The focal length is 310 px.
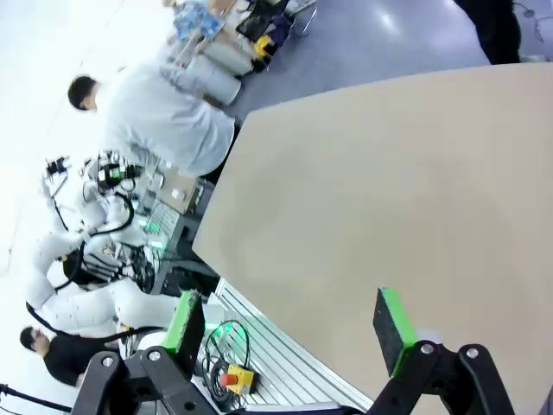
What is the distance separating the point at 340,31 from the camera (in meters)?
2.718

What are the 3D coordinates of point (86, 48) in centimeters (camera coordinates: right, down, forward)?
(-231.3, -199.3, 291.3)

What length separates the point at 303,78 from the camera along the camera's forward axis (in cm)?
294.2

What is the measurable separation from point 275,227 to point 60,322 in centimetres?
74.6

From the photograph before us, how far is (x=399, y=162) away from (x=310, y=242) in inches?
9.89

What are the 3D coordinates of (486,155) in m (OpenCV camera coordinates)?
(0.319, -0.089, 0.399)

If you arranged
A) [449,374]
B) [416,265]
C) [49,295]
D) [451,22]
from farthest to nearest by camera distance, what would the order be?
[451,22]
[49,295]
[416,265]
[449,374]

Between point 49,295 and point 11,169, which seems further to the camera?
point 11,169

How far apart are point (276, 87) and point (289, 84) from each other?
0.877 ft

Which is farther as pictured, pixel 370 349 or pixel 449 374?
pixel 370 349

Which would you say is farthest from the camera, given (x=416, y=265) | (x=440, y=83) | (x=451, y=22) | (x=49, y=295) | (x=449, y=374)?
(x=451, y=22)

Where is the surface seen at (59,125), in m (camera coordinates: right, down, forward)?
(-2.565, -1.028, 2.940)

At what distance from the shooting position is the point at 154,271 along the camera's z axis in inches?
82.01

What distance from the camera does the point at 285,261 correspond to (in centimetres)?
70.7

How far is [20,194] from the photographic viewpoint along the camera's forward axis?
2794 millimetres

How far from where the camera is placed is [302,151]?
0.808 m

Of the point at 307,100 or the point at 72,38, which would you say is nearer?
the point at 307,100

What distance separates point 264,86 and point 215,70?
0.645 m

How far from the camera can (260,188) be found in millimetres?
923

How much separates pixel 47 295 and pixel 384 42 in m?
2.613

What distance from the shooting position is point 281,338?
2.712ft

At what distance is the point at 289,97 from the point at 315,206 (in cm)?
262.0

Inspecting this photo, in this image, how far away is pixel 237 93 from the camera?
402.5 cm
